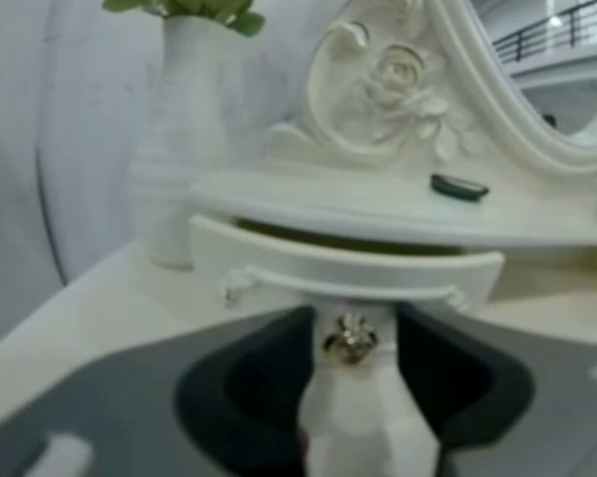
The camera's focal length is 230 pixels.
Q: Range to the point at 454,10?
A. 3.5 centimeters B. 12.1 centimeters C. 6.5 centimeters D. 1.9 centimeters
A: B.
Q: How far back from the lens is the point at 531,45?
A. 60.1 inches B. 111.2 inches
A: A.
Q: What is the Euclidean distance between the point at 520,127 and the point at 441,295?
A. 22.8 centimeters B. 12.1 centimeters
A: A.
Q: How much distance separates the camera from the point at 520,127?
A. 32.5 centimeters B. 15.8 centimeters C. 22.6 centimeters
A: B.
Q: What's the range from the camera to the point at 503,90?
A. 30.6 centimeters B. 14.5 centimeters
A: B.
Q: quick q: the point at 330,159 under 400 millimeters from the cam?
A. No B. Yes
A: B.
